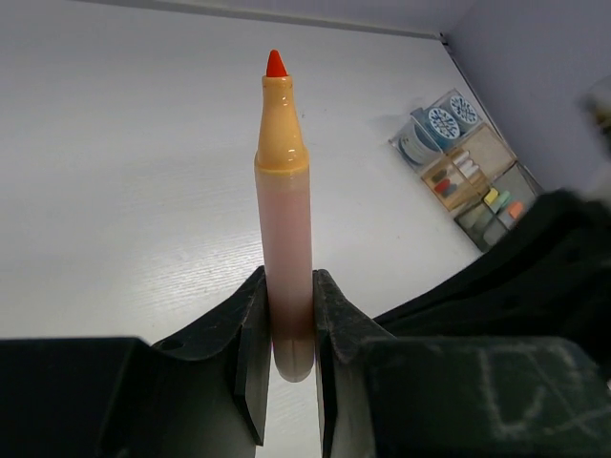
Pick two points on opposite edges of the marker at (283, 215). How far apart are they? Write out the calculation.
Physical size ≈ 1.4 cm
Opposite edges: (260, 216), (310, 214)
Apparent size = √((310 − 260)² + (216 − 214)²) = 50 px
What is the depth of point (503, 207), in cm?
63.1
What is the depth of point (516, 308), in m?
0.163
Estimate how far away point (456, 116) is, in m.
0.594
